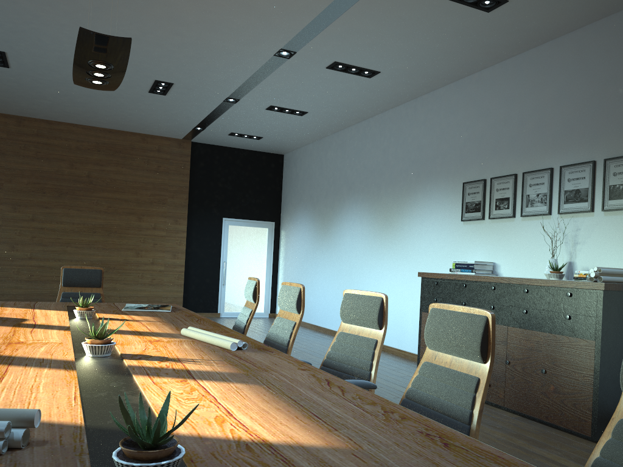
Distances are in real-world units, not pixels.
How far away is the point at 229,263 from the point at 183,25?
6.62m

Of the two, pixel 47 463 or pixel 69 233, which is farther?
pixel 69 233

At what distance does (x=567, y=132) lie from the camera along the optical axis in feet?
17.6

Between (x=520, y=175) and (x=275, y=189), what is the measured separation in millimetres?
7040

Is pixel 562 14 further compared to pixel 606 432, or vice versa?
pixel 562 14

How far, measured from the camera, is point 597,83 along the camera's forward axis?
5100 mm

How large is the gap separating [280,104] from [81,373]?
6.90 m

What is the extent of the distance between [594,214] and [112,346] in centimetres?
448

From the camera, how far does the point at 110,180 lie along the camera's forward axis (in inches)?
417

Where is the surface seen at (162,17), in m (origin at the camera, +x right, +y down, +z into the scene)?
(-1.53, -2.48, 5.53)

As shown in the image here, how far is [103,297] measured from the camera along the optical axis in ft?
17.8

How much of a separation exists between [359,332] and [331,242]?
22.3 feet

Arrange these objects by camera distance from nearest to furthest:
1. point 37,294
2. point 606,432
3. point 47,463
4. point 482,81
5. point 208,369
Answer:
1. point 47,463
2. point 606,432
3. point 208,369
4. point 482,81
5. point 37,294

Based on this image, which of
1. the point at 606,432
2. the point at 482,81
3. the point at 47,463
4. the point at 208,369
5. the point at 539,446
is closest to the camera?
the point at 47,463

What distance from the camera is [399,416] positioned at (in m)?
1.69

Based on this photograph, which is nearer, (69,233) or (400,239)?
(400,239)

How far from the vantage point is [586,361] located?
4.23 m

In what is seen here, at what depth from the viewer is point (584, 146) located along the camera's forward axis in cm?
518

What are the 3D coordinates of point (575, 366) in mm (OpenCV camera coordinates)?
(2116, 865, 4315)

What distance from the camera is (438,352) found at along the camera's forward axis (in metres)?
2.32

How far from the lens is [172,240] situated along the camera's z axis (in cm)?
1112

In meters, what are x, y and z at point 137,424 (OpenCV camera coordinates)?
(-0.37, 0.36, 1.16)

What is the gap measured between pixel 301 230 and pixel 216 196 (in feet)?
6.69
